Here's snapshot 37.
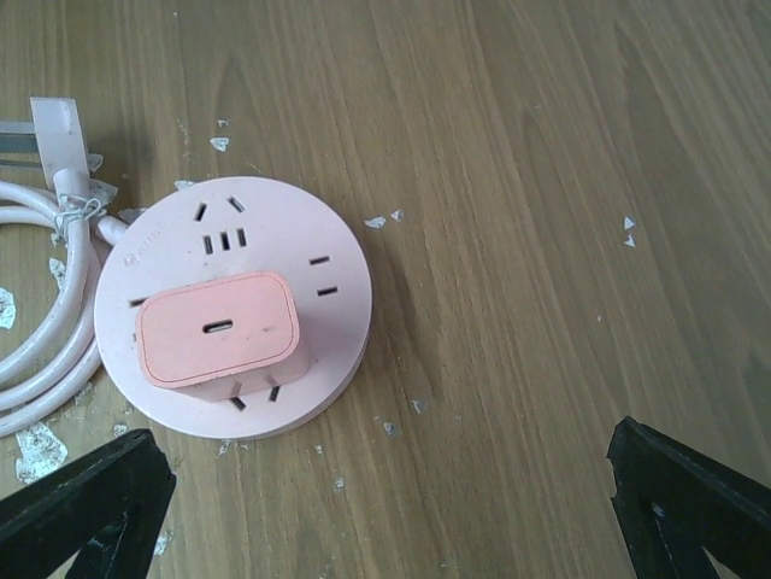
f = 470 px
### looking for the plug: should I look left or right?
left

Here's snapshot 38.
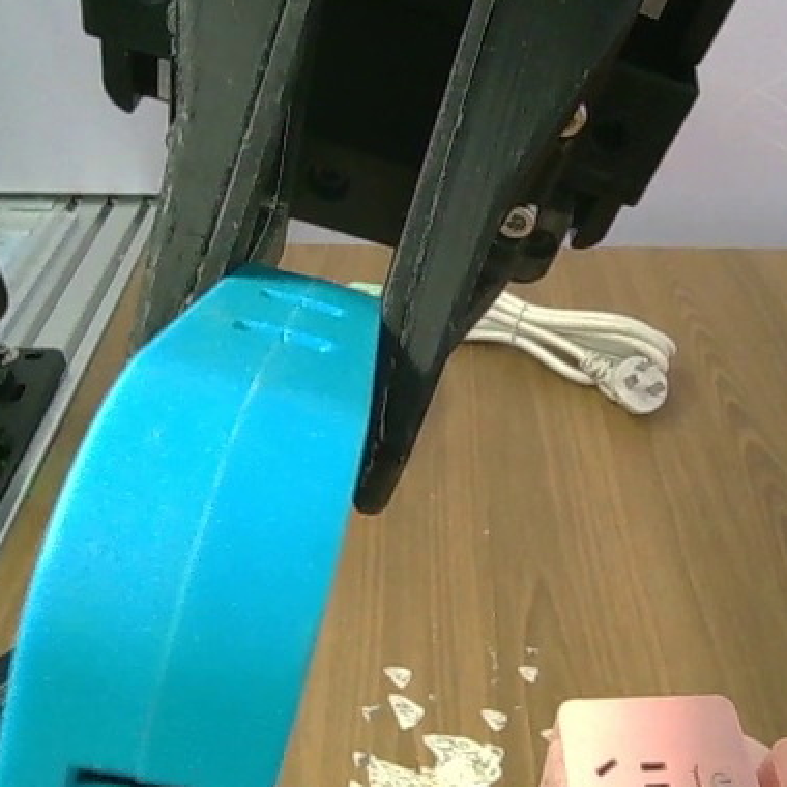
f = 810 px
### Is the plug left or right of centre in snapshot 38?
right

